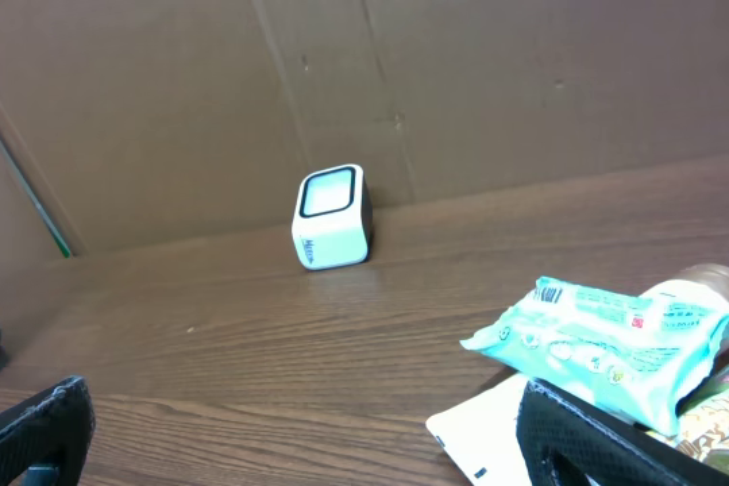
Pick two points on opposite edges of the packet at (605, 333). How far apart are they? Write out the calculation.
Actual size ≈ 10.7 cm
Endpoints: (526, 297), (704, 378)
Apparent size = √((704 − 526)² + (378 − 297)²) = 196 px
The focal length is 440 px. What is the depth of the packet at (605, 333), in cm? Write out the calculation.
Distance = focal length × actual size / apparent size = 440 × 10.7 / 196 = 24.0 cm
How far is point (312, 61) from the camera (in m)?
0.601
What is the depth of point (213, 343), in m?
0.483
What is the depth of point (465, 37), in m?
0.518
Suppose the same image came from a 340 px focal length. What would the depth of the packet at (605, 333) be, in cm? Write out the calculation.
Distance = focal length × actual size / apparent size = 340 × 10.7 / 196 = 18.6 cm
